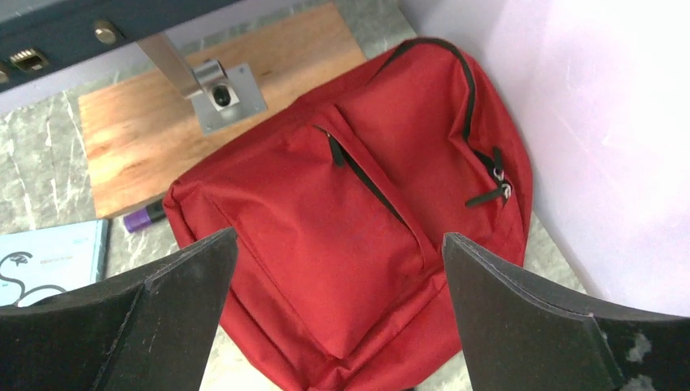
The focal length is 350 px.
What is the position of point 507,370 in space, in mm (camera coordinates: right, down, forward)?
(39, 44, 87)

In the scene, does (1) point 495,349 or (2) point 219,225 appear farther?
(2) point 219,225

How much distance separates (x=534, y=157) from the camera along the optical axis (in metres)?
0.440

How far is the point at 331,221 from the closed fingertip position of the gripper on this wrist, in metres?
0.207

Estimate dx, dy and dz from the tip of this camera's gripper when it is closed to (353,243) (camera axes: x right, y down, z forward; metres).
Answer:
(0.008, 0.032, 0.207)

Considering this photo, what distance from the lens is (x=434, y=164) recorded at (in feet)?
1.485

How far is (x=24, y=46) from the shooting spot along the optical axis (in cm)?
21.0

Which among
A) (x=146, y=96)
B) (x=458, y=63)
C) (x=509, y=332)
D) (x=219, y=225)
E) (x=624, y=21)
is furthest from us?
(x=146, y=96)

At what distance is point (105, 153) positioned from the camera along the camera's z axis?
1.679ft

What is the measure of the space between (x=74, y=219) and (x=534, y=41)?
62.4cm

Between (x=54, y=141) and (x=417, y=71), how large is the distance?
557 millimetres

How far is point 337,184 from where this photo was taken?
37.3 centimetres

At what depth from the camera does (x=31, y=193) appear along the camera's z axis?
20.16 inches

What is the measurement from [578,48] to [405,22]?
324mm

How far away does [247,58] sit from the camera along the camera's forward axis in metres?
0.559

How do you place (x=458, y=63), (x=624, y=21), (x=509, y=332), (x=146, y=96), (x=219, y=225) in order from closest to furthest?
(x=509, y=332) → (x=624, y=21) → (x=219, y=225) → (x=458, y=63) → (x=146, y=96)

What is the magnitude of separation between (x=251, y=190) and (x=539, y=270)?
0.348 meters

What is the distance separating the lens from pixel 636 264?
1.169ft

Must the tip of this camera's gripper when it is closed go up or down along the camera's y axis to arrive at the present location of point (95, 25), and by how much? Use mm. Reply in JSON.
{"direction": "up", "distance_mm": 122}

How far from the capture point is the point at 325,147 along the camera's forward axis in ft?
1.268

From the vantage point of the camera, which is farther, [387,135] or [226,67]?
[226,67]

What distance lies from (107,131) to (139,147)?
0.064 meters

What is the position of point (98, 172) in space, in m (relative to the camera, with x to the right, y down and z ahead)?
(-0.363, -0.031, 0.501)

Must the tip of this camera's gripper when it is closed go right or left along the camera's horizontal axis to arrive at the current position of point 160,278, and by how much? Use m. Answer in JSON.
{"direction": "left", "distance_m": 0.044}

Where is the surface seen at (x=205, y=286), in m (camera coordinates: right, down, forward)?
(-0.049, 0.031, 0.119)

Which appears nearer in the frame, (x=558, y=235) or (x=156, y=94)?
(x=558, y=235)

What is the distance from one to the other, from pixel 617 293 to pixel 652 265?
3.01 inches
